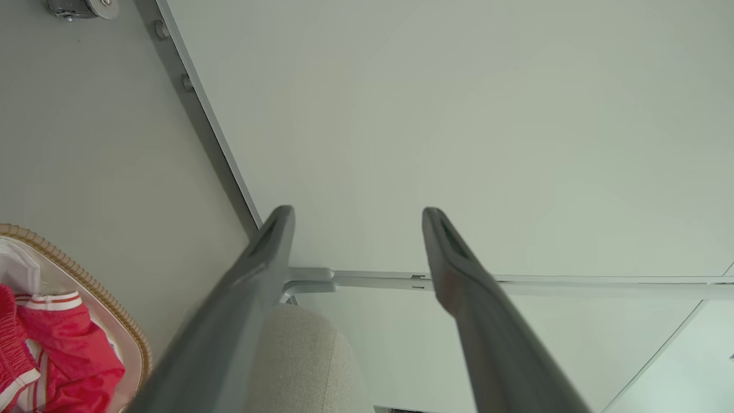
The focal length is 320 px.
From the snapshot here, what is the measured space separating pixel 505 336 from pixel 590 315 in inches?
42.28

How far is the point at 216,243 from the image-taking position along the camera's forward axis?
76.0cm

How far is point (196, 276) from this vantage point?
0.690 meters

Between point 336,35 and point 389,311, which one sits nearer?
point 336,35

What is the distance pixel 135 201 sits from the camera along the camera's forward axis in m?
0.534

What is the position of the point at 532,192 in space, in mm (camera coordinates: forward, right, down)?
(674, 345, -31)

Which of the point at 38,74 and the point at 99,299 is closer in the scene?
the point at 99,299

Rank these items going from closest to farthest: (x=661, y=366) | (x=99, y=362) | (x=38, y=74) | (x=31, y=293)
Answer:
(x=31, y=293)
(x=99, y=362)
(x=38, y=74)
(x=661, y=366)

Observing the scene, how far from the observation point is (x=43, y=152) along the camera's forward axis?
1.269 ft

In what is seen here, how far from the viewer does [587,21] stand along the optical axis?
458 mm

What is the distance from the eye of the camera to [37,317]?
0.916ft

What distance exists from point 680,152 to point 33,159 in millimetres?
1025

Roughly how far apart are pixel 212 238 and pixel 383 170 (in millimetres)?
444

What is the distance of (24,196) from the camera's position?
0.364 m

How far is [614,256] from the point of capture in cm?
76.0

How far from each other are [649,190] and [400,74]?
541 mm

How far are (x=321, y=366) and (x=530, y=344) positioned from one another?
0.591 m

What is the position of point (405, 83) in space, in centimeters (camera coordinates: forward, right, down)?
(55.7, 6.8, -22.0)

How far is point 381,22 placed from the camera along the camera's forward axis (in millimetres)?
497

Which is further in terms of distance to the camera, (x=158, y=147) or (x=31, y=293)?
(x=158, y=147)

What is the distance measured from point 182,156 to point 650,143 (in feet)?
2.967

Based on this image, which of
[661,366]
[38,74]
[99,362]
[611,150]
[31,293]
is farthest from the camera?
[661,366]

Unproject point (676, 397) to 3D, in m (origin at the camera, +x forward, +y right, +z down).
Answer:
(1.133, 1.119, 0.691)
